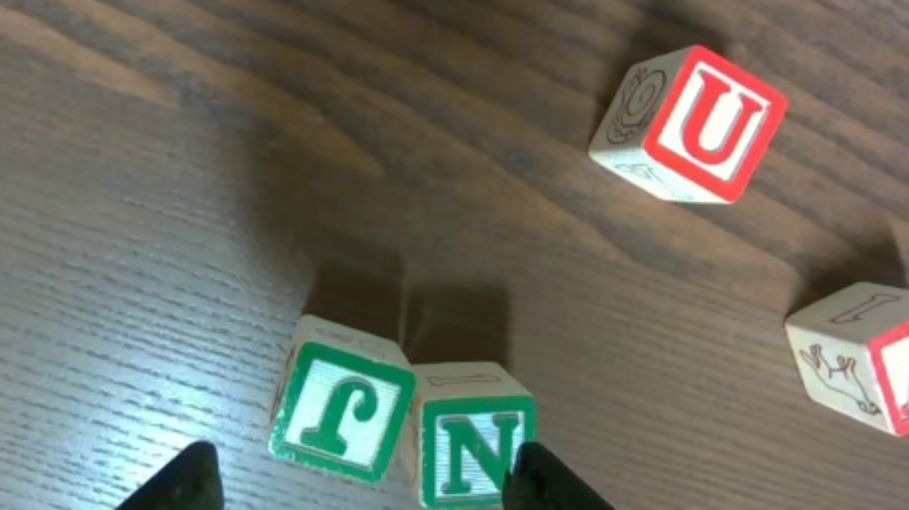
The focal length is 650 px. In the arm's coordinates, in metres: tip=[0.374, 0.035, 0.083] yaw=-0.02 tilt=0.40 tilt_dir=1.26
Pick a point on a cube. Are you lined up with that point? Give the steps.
Cube: pixel (343, 397)
Where the gripper would land: (322, 373)
Offset right in the image ~ 0.005 m
Offset up in the image ~ -0.006 m
Image right, in the arm's axes = (cos(yaw), sin(yaw)) = (cos(-0.02), sin(-0.02)) = (1.000, -0.020)
Image up, in the arm's axes = (-sin(yaw), cos(yaw)) = (0.020, 1.000)
Move = offset right * image right + offset up * image up = 0.005 * (1.000, -0.020) + (-0.006) * (0.020, 1.000) = (0.005, -0.006) m
Target = tip + move = (0.374, 0.035) + (0.005, -0.006) = (0.379, 0.029) m
Distance to move = sqrt(0.005**2 + (-0.006)**2) = 0.008 m
Lined up (within 0.02 m)? 0.008 < 0.02, so yes
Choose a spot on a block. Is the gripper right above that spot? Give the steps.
Block: pixel (695, 117)
Where the gripper would land: (322, 373)
Offset right in the image ~ 0.092 m
Offset up in the image ~ 0.064 m
Image right, in the arm's axes = (cos(yaw), sin(yaw)) = (cos(-0.02), sin(-0.02)) = (1.000, -0.020)
Image up, in the arm's axes = (-sin(yaw), cos(yaw)) = (0.020, 1.000)
Move = offset right * image right + offset up * image up = 0.092 * (1.000, -0.020) + 0.064 * (0.020, 1.000) = (0.093, 0.062) m
Target = tip + move = (0.374, 0.035) + (0.093, 0.062) = (0.467, 0.097) m
Distance to move = sqrt(0.093**2 + 0.062**2) = 0.112 m
Lined up (within 0.02 m)? 0.112 >= 0.02, so no
